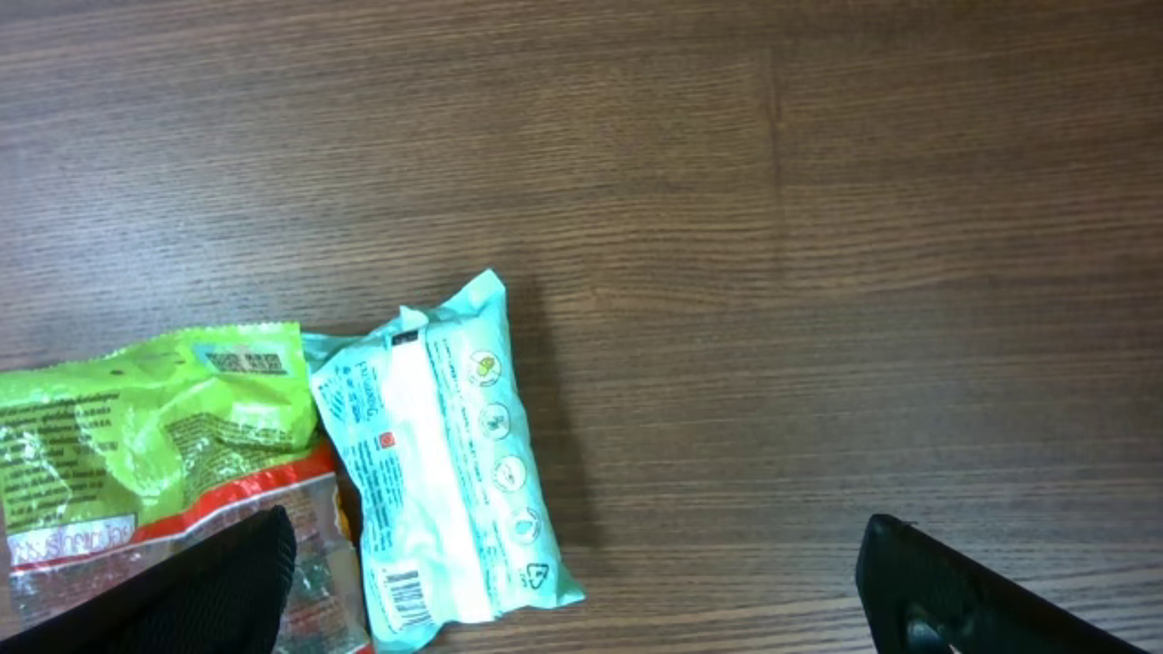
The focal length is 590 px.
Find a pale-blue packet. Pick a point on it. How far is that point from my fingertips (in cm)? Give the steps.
Where the fingertips would meet: pixel (574, 541), depth ~ 9.5 cm
Pale-blue packet: pixel (446, 475), depth ~ 20.6 cm
Ahead = object depth - fingertip depth = 20.6 - 9.5 = 11.1 cm
Right of the fingertips ~ -4.5 cm
Down from the fingertips ~ 1.7 cm
Total distance = sqrt(ahead**2 + right**2 + down**2) = sqrt(11.1**2 + (-4.5)**2 + 1.7**2) = 12.1 cm
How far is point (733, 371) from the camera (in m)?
0.23
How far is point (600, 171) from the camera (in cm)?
23.5
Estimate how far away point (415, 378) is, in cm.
20.6
